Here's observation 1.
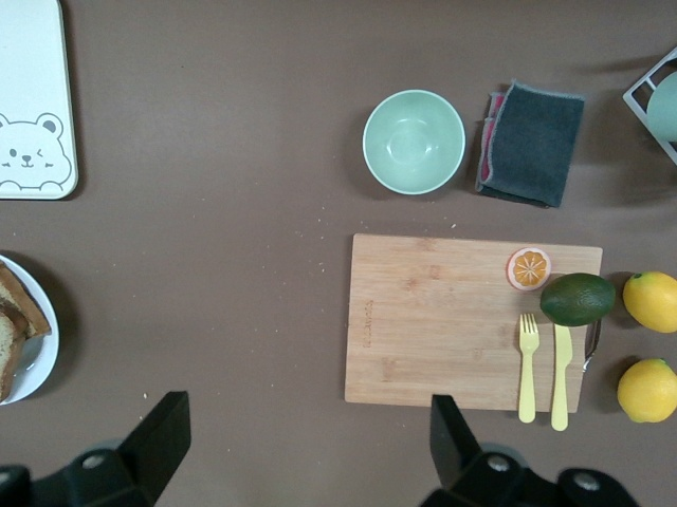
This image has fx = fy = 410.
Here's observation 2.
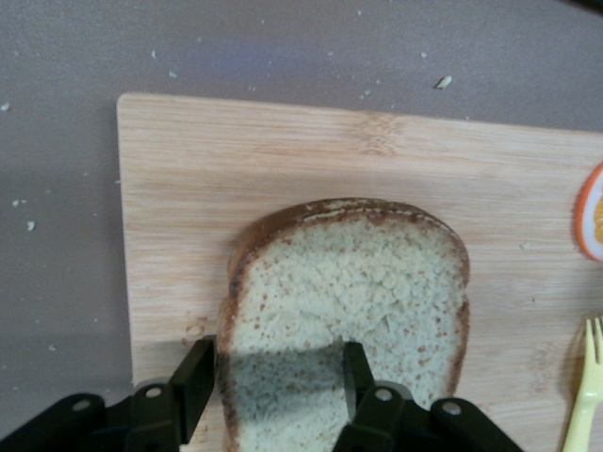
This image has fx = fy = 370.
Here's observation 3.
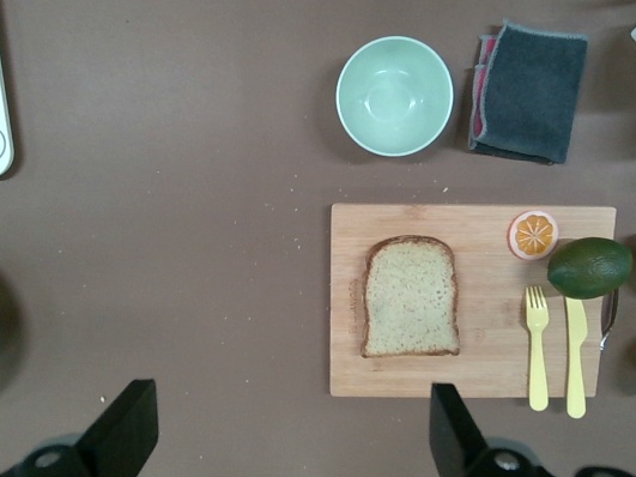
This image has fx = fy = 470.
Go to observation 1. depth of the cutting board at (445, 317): 0.551 meters
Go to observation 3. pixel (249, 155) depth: 0.535 meters
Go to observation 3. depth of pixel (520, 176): 0.528 meters
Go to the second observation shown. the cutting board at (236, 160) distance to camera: 0.141 meters
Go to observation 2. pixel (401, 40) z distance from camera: 0.153 meters
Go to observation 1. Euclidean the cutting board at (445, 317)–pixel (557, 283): 0.144 meters
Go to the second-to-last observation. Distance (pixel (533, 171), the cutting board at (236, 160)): 0.134 meters
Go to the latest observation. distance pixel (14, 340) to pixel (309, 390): 0.375 meters
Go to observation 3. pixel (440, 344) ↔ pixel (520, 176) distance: 0.219 meters
